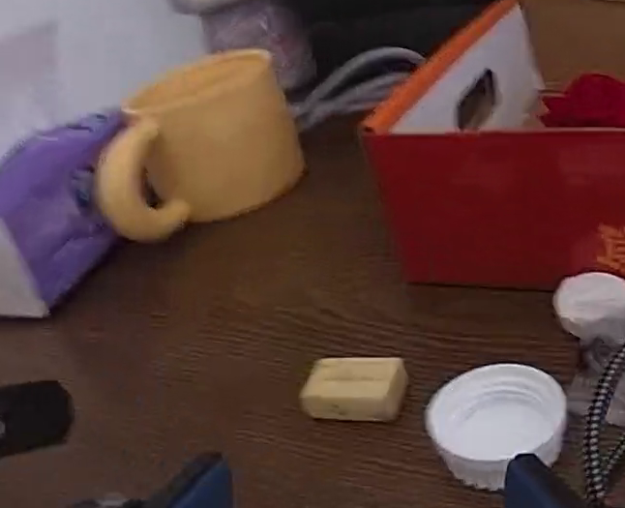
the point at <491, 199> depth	257mm
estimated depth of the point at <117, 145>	376mm
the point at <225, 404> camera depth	271mm
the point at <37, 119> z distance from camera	426mm
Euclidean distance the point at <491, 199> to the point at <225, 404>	126mm
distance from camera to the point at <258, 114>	404mm
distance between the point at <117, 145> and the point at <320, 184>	120mm
